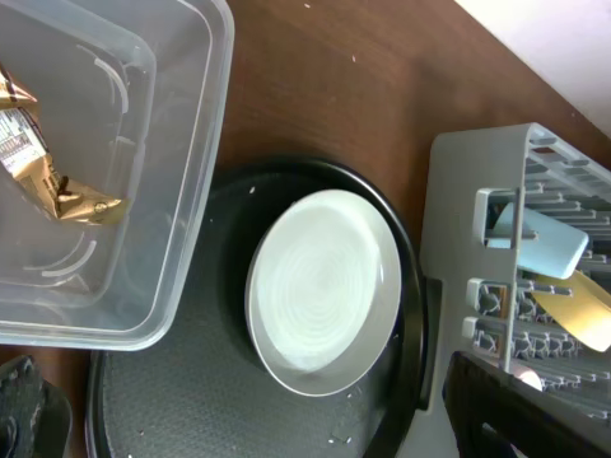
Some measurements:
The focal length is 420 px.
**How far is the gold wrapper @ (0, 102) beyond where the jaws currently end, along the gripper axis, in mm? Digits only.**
153

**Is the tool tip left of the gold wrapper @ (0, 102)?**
nope

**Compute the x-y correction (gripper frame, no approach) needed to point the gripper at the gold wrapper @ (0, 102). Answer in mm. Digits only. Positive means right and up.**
-130, 37

